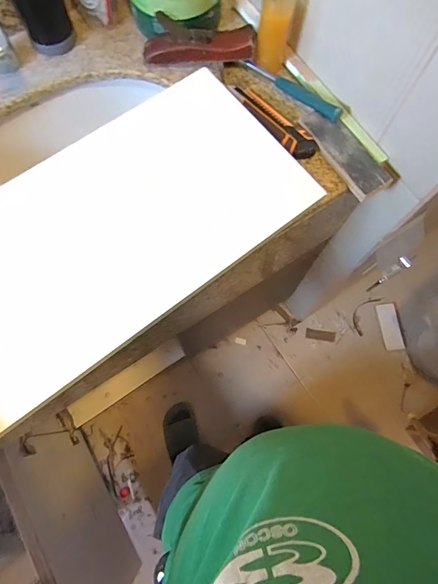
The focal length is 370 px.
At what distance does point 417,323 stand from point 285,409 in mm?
619

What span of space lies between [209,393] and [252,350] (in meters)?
0.24

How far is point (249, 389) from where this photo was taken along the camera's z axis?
1373mm

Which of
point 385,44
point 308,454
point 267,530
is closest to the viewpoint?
point 267,530

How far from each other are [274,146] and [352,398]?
1087 mm

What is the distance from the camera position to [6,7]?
2.120ft

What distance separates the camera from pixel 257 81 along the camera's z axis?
66.5 centimetres

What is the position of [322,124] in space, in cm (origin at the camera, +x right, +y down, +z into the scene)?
(17.2, -27.8, 61.3)

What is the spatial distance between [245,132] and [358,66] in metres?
0.20

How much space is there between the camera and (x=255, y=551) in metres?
0.23

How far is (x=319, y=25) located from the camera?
1.932ft

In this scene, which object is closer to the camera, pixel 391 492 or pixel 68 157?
pixel 391 492

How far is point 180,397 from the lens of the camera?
1311 mm

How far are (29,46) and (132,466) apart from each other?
1.21m

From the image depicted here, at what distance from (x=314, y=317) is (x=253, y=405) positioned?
413mm

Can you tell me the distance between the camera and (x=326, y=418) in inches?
53.34

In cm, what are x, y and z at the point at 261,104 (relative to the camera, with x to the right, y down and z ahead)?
(7.2, -31.9, 63.0)

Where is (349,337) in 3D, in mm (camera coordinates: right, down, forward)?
(508, 176, 1418)

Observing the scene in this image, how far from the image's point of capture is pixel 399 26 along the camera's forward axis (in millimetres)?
478

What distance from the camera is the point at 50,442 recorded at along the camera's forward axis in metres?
0.95

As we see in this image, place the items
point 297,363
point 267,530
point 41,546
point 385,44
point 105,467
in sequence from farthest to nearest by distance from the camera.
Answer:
point 297,363 > point 105,467 > point 41,546 > point 385,44 > point 267,530

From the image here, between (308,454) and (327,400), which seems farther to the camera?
(327,400)

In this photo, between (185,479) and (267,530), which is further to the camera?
(185,479)
